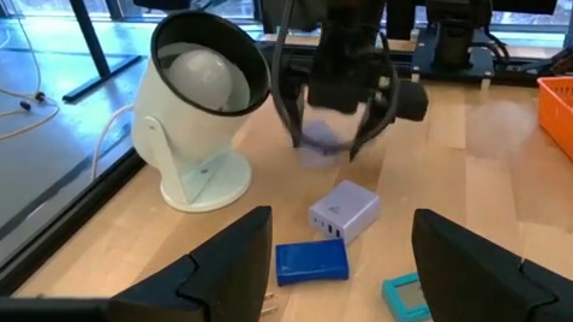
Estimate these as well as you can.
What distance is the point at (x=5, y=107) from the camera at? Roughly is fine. approximately 2659 millimeters
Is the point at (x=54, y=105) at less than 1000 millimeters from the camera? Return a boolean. false
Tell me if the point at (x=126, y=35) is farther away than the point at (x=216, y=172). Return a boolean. true
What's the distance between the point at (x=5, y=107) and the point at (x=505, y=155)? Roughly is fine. approximately 3091 millimeters
